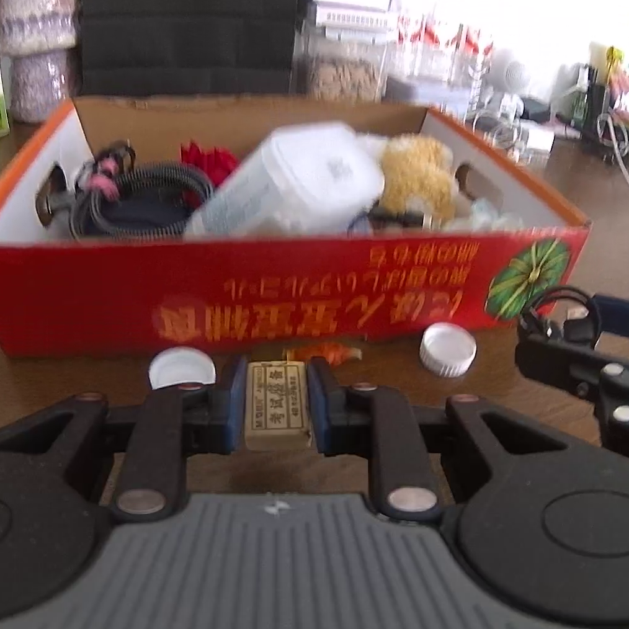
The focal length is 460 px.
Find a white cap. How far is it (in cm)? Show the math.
Pixel: (182, 369)
Opposite edges: (148, 370), (214, 364)
Span in pixels = √((214 - 148)² + (370 - 364)²) = 66 px
True span ≈ 3.0 cm
Depth = focal length · true span / span in pixels = 460 · 3.0 / 66 = 20.9 cm
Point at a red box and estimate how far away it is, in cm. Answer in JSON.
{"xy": [219, 298], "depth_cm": 19.9}
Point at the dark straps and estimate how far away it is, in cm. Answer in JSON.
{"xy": [138, 205], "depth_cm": 27.6}
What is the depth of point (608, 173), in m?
0.543
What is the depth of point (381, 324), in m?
0.229
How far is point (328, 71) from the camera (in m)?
0.525
